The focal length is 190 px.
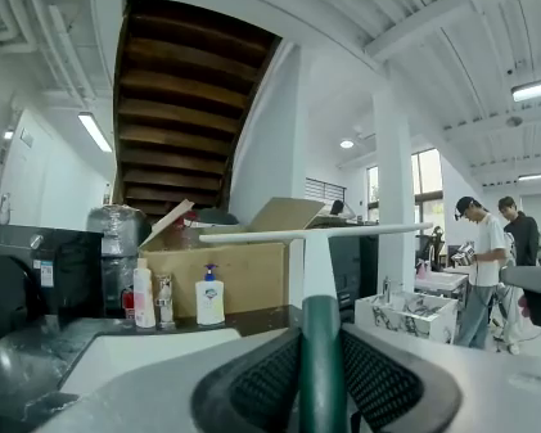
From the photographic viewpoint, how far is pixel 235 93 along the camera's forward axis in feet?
5.727

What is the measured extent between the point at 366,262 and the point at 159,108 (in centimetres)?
238.4

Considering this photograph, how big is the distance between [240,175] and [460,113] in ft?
9.815

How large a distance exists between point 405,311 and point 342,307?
45.3 cm

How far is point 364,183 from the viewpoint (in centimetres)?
708.7

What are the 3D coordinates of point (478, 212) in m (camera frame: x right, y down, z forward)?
(1.720, -0.080, 1.063)

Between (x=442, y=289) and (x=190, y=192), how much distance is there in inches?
116.49

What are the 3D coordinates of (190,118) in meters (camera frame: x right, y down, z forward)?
(-0.784, -0.933, 1.787)

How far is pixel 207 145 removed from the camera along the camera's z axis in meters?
2.071

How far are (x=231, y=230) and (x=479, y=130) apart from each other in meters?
3.314

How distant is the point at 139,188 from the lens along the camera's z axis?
2300 mm

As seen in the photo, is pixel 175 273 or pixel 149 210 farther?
pixel 149 210

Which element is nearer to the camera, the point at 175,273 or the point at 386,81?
the point at 175,273

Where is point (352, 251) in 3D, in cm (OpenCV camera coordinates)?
(63.5, 26.8, 139.8)

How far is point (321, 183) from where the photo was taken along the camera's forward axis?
24.196 ft

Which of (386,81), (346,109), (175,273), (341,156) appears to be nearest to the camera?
(175,273)

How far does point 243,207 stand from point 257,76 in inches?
49.35

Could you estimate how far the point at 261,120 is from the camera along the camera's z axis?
1.852 metres

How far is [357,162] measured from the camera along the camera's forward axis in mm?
7006

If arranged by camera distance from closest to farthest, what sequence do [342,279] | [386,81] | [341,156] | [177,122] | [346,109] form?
[342,279] → [386,81] → [177,122] → [346,109] → [341,156]

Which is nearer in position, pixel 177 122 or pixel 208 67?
pixel 208 67

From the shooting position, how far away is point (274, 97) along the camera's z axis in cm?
162.4

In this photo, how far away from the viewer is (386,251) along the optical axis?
1349mm
